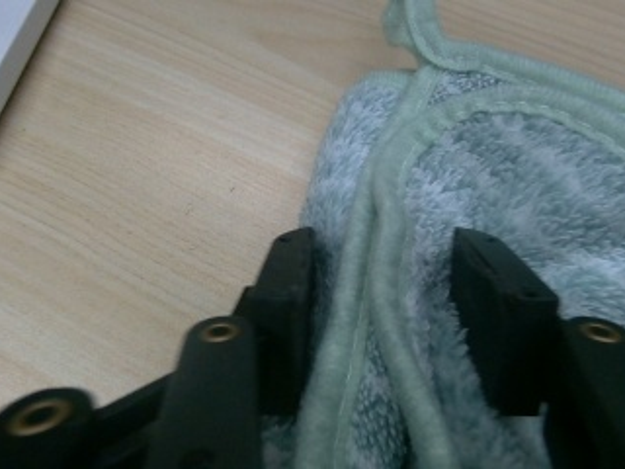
Is a folded green cloth in the frame?
yes
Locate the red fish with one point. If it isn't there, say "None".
None
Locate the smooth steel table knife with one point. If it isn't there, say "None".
None
Estimate depth: the spot at pixel (x=250, y=43). Don't use digits.
seventeen centimetres
